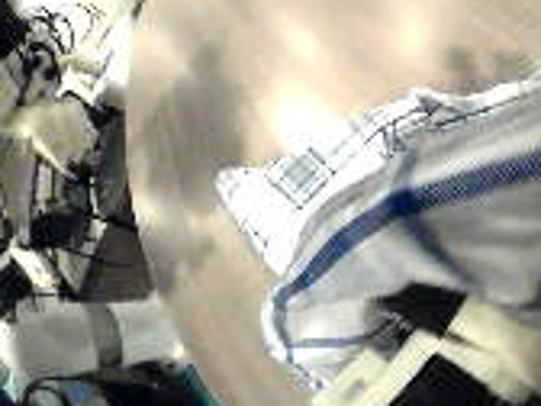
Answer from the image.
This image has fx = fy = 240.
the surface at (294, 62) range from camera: 236 mm
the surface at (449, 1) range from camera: 140 mm
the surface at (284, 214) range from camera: 172 mm
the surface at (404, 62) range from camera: 166 mm
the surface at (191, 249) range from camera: 282 mm
